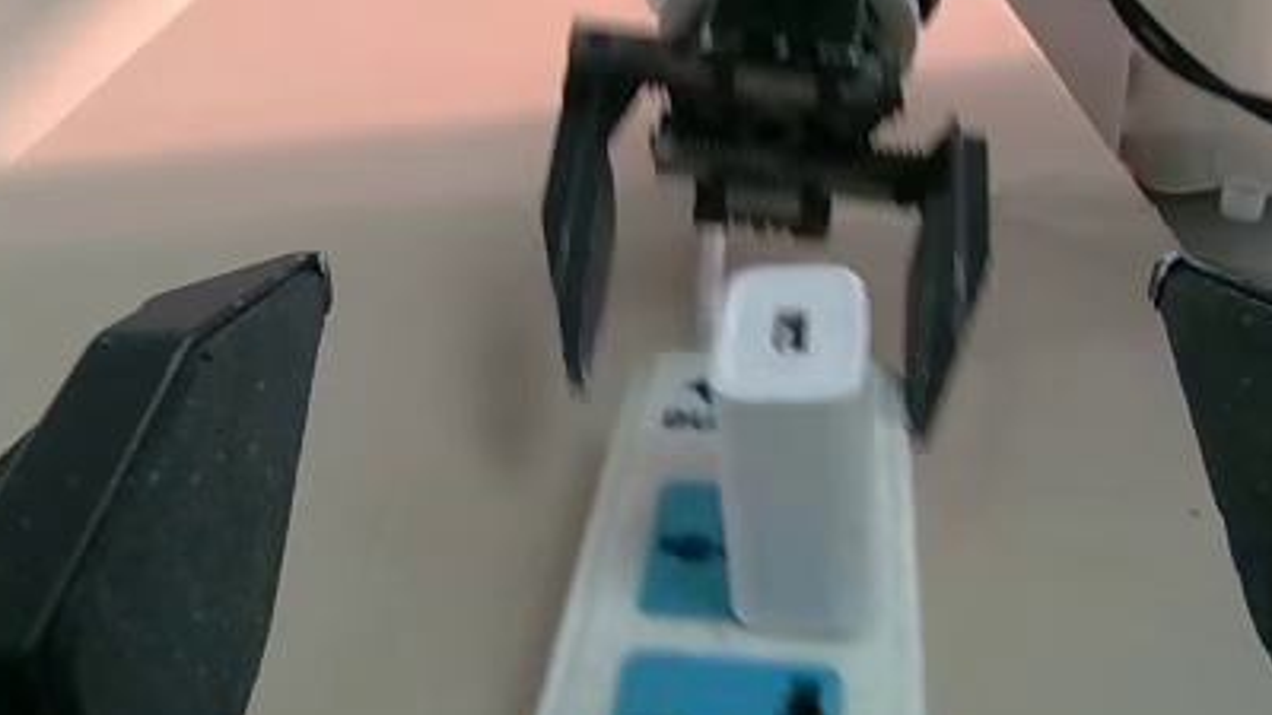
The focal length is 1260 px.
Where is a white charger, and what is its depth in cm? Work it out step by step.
Position in the image: (793, 392)
Opposite edges: (791, 268), (791, 633)
Size in pixels = 633 − 268 = 365 px
Actual size ≈ 6.0 cm
Distance from the camera = focal length × actual size ÷ size in pixels = 1260 × 6.0 ÷ 365 = 20.7 cm
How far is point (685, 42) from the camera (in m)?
0.30
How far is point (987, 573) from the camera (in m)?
0.26
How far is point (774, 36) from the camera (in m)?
0.29
